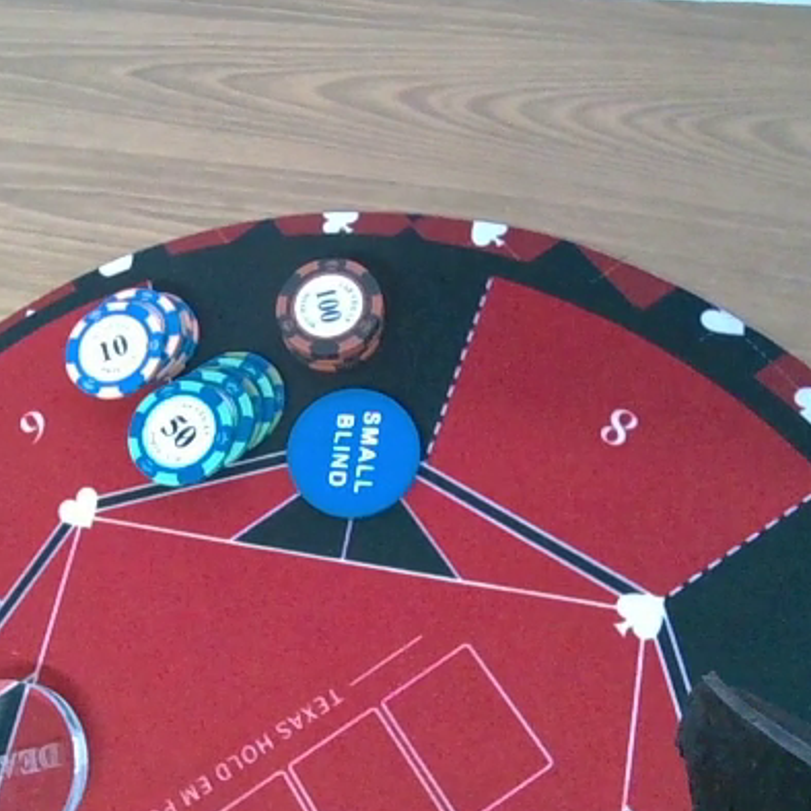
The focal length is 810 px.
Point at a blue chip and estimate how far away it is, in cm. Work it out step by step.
Location: (353, 443)
Edges: (289, 453), (418, 453)
Apparent size = 418 - 289 = 129 px
True size ≈ 4.7 cm
Depth = focal length * true size / apparent size = 810 * 4.7 / 129 = 29.5 cm
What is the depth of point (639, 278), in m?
0.29
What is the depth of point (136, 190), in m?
0.36
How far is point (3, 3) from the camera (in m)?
0.41
